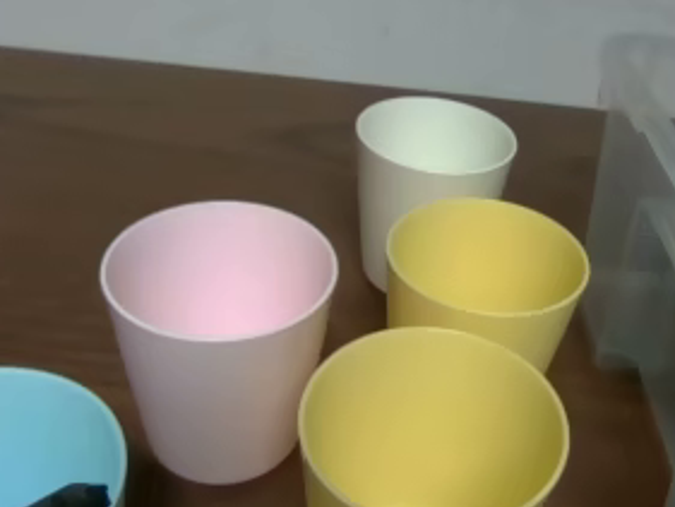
Question: The spot at pixel (272, 191) is how far from the spot at pixel (397, 481), in inches? No need to be exact.
Answer: 10 inches

Question: nearer the camera? the spot at pixel (654, 75) or the spot at pixel (272, 191)
Answer: The spot at pixel (654, 75)

Question: closer to camera: the spot at pixel (577, 6) or the spot at pixel (647, 356)?
Answer: The spot at pixel (647, 356)

Question: Give me the range from the camera to the spot at pixel (397, 481). Report lengths in inches. No need to be exact.
Answer: 11 inches

Question: Need depth of the spot at pixel (248, 352) from the camera. Report lengths in inches. No need to be exact.
Answer: 10 inches

Question: How far back from the lens is the spot at pixel (22, 344), in inches? No need to be exact.
Answer: 14 inches

Question: How far apart are the spot at pixel (654, 75) and the spot at pixel (577, 6) in real space, point to point, in inches? No need to be exact.
Answer: 9 inches

